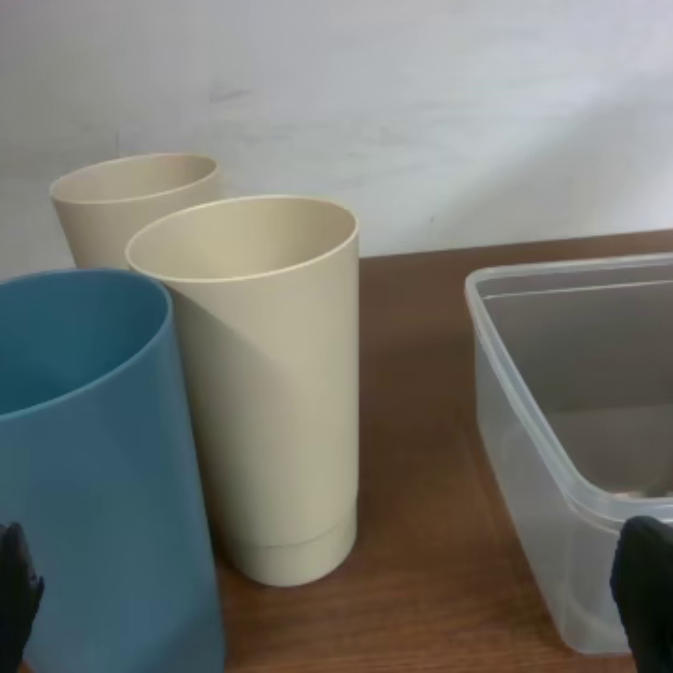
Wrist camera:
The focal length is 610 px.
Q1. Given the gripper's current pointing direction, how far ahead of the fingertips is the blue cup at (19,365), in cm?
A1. 12.4 cm

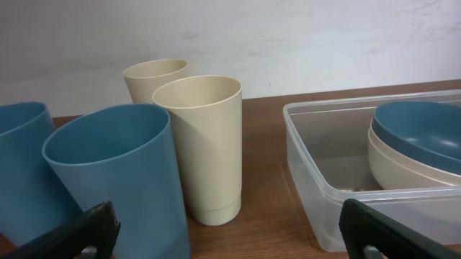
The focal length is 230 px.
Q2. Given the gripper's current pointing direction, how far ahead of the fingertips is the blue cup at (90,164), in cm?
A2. 5.8 cm

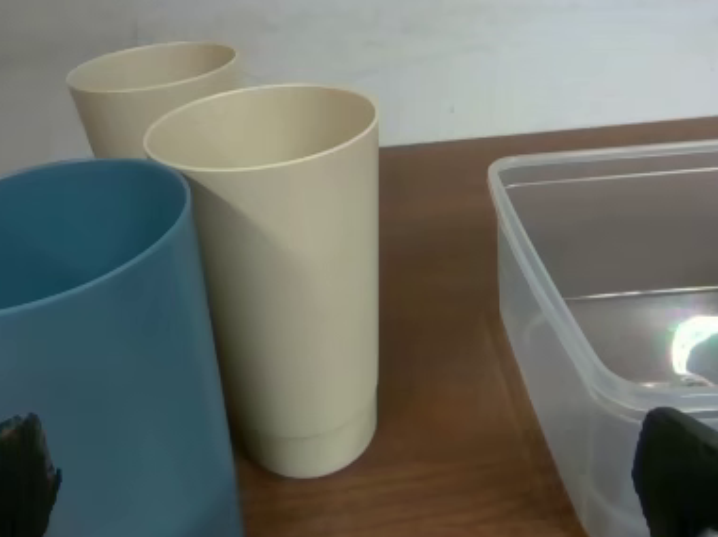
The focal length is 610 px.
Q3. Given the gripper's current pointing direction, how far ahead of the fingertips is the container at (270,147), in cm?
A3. 20.7 cm

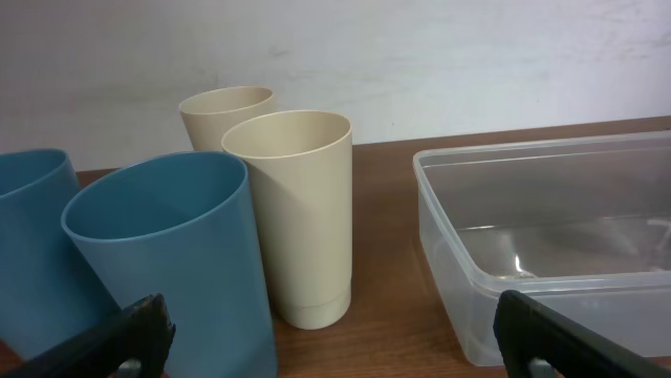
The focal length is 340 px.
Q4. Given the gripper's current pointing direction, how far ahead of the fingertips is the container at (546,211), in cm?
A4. 26.1 cm

